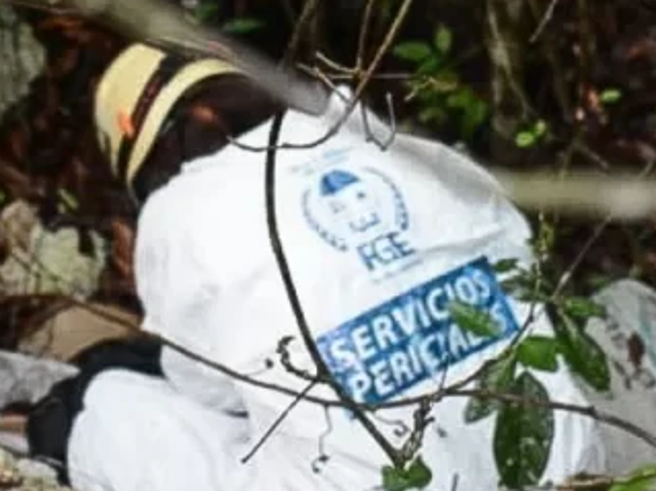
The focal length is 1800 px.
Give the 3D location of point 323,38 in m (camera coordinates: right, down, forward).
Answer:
(-0.01, -0.43, 3.73)

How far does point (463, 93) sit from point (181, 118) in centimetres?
59

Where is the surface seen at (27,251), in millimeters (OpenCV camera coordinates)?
(-617, 12, 3675)

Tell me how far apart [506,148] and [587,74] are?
226mm

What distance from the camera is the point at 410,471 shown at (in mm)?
1878

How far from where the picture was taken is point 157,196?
2841 millimetres

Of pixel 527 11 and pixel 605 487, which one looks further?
pixel 527 11

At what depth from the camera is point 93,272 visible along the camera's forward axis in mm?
3687

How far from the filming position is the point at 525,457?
2027 millimetres

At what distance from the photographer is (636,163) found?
11.5 ft

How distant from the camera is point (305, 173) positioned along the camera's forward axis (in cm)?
257

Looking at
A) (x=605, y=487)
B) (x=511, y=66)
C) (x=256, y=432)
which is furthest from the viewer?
(x=511, y=66)

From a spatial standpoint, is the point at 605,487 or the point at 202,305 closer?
the point at 605,487

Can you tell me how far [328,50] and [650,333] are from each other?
1042 millimetres

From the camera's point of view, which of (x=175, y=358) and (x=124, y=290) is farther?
(x=124, y=290)

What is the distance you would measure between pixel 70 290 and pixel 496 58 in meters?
1.00

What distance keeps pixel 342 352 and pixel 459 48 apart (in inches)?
53.2

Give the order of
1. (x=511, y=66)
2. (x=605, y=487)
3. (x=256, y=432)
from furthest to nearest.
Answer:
1. (x=511, y=66)
2. (x=256, y=432)
3. (x=605, y=487)

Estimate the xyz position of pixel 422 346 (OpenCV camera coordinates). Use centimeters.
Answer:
(13, 14, 251)

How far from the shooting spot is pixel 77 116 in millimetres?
3809

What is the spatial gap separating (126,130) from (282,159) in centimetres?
56

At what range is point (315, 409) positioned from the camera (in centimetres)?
253

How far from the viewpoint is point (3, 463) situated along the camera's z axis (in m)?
2.67
